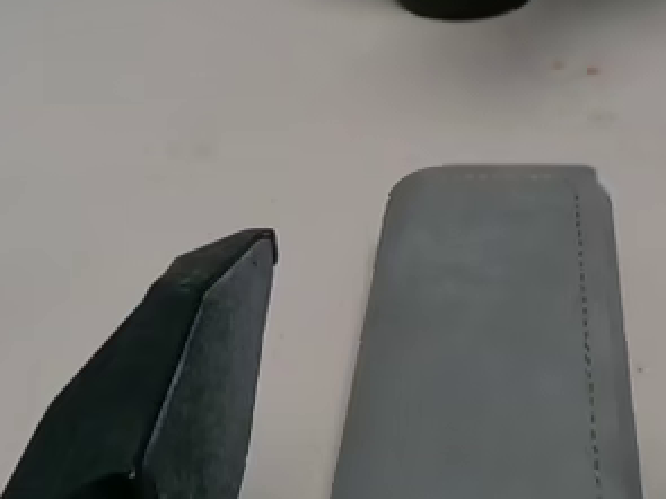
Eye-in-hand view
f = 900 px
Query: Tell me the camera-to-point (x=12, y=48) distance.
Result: Somewhere near 37.2 cm.
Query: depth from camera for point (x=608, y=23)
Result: 32.0 cm, roughly.
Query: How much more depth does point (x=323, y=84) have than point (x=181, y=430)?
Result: The gap is 22.8 cm.
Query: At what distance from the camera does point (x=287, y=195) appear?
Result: Maybe 27.2 cm.
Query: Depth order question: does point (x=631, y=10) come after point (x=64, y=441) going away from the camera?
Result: yep
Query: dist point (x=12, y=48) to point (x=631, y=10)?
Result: My estimate is 24.8 cm.
